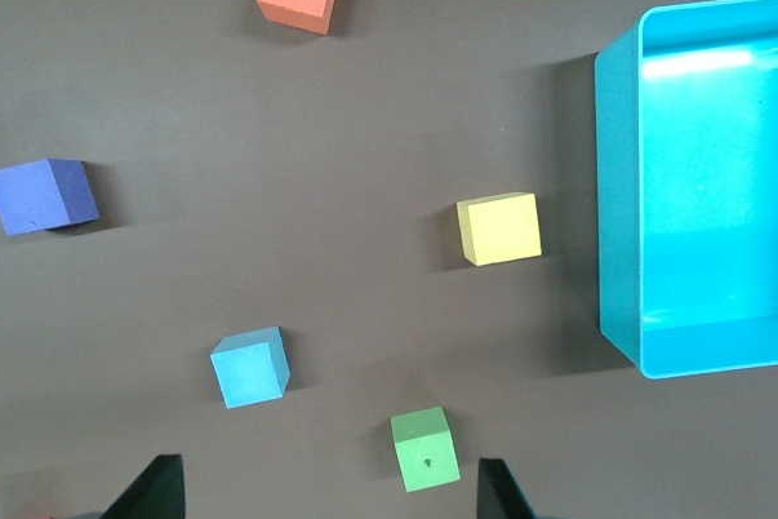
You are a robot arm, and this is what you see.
The depth of the block at (39,195) is 462 mm.
The horizontal and vertical correction to target the block at (39,195) is 293 mm left and 110 mm up.
